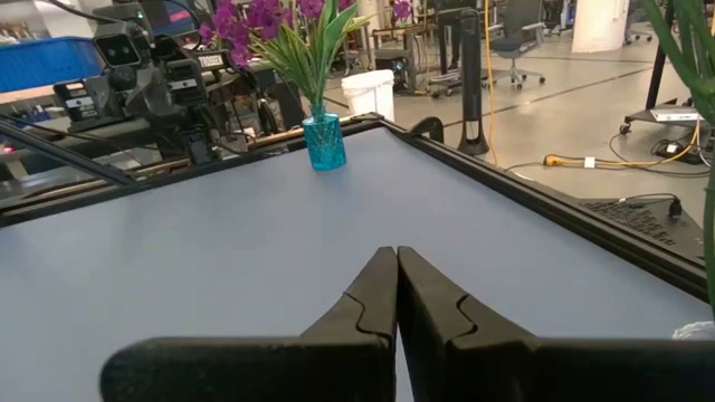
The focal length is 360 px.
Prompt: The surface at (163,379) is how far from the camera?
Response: Roughly 3.4 cm

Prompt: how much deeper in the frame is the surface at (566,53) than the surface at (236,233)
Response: Roughly 462.2 cm

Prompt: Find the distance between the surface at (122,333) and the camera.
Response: Roughly 32.4 cm

